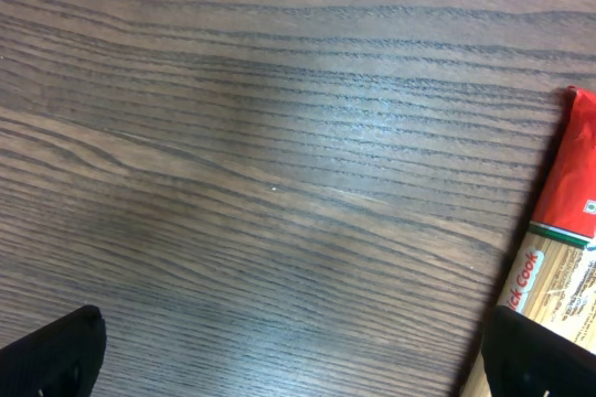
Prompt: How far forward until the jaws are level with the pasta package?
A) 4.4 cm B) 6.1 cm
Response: B)

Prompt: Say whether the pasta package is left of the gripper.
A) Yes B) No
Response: B)

